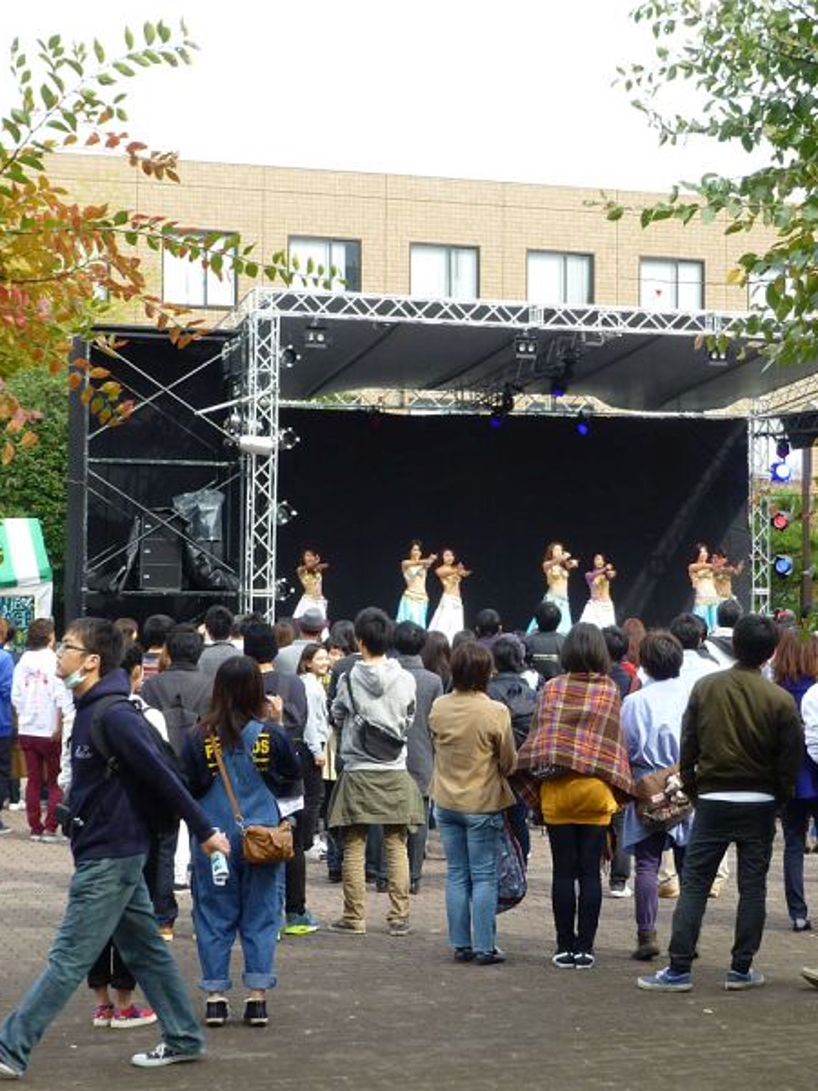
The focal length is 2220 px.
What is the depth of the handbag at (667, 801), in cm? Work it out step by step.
Opposite edges: (650, 772), (670, 829)
Physical size ~ 29.6 cm
Apparent size = sqrt((670 - 650)**2 + (829 - 772)**2) = 60 px
Depth = focal length * physical size / apparent size = 2220 * 29.6 / 60 = 1095.2 cm
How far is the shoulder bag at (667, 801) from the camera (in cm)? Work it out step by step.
Opposite edges: (650, 772), (670, 829)
Physical size ~ 29.5 cm
Apparent size = sqrt((670 - 650)**2 + (829 - 772)**2) = 60 px
Depth = focal length * physical size / apparent size = 2220 * 29.5 / 60 = 1091.5 cm
